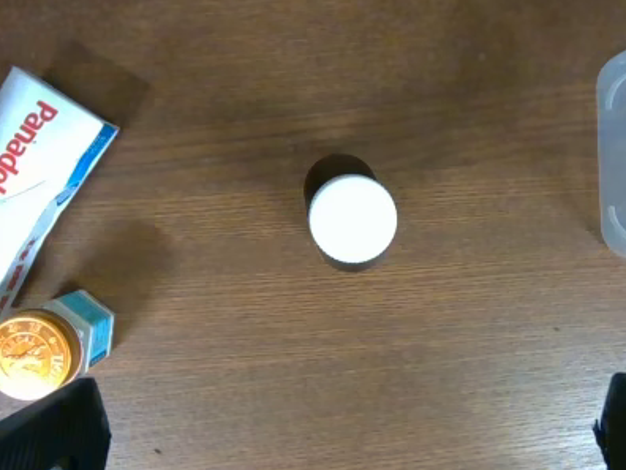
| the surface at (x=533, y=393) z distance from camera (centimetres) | 28.6 |
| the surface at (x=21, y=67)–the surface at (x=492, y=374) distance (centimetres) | 30.8 |
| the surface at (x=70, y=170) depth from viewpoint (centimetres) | 26.0 |
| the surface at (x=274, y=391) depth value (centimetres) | 29.1 |
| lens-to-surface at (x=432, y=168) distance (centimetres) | 28.1 |
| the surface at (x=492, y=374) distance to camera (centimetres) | 28.6 |
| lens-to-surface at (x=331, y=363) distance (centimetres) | 28.9 |
